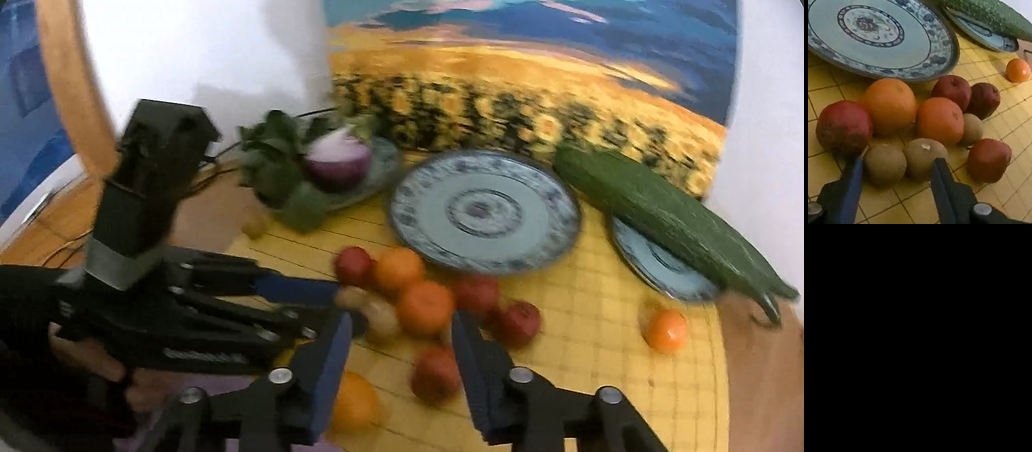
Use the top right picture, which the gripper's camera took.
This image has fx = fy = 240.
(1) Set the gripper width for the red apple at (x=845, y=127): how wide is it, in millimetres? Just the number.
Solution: 30
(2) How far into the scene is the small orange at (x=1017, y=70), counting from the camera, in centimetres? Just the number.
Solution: 25.5
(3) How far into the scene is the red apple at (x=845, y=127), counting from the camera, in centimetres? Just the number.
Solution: 11.6
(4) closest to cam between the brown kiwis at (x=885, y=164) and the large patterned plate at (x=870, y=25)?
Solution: brown kiwis
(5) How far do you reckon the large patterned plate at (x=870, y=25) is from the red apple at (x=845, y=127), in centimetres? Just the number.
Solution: 13.2
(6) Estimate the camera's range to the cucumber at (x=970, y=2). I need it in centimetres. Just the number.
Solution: 27.1
